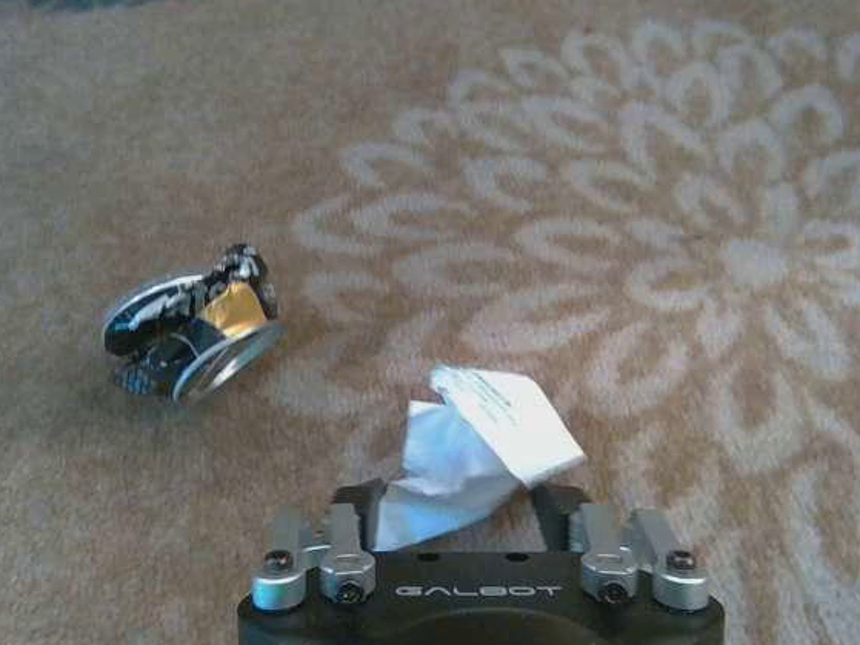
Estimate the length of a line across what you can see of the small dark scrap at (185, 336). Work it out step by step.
Real size ≈ 6.8 cm
Opposite edges: (116, 369), (275, 294)
Size in pixels = sqrt((275 - 116)^2 + (369 - 294)^2) = 176 px
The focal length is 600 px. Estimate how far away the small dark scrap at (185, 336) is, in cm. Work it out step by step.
Depth = focal length * real size / size in pixels = 600 * 6.8 / 176 = 23.2 cm
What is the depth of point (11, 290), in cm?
30.9
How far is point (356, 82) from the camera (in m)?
0.39
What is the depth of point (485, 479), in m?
0.21
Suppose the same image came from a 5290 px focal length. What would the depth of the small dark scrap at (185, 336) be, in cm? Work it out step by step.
Depth = focal length * real size / size in pixels = 5290 * 6.8 / 176 = 204.4 cm
